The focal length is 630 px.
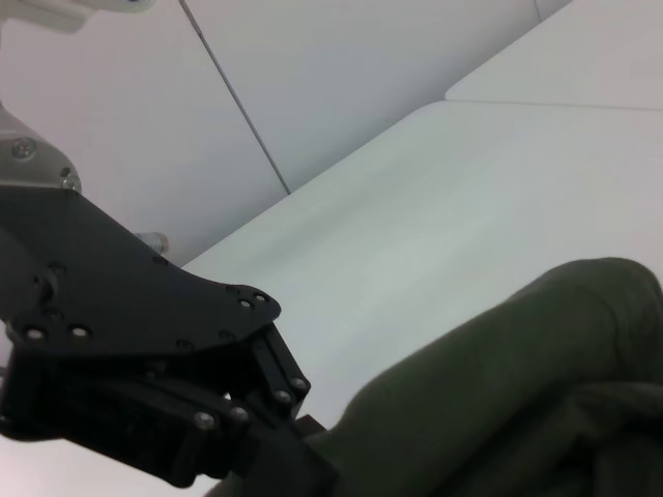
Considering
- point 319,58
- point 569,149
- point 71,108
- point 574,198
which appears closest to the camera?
point 574,198

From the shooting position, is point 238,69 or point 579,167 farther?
point 238,69

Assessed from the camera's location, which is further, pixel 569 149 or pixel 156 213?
pixel 156 213

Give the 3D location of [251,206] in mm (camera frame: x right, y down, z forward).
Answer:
(-97, -51, 704)

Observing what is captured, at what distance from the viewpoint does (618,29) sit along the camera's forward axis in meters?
0.64

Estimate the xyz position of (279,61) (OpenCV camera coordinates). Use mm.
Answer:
(-62, -204, 675)

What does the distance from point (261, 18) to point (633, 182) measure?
1.368 feet

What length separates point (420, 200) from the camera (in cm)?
52.8

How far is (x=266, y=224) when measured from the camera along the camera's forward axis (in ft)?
2.14

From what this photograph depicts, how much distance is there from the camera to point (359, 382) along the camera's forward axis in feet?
1.19

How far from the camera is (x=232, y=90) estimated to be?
66.4 cm

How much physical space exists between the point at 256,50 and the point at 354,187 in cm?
18.5

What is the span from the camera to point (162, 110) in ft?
2.10

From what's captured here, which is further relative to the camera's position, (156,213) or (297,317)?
(156,213)

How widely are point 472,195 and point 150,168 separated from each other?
342 mm

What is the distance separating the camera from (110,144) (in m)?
0.63

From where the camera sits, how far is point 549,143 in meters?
0.50

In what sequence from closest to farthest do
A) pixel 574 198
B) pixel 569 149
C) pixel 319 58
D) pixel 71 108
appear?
pixel 574 198 < pixel 569 149 < pixel 71 108 < pixel 319 58

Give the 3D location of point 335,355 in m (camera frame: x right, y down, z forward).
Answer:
(-0.001, 0.066, 0.397)

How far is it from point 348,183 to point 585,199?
0.27 metres

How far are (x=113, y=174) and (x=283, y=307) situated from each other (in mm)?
270

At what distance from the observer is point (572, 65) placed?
2.032ft

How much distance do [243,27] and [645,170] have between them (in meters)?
0.42
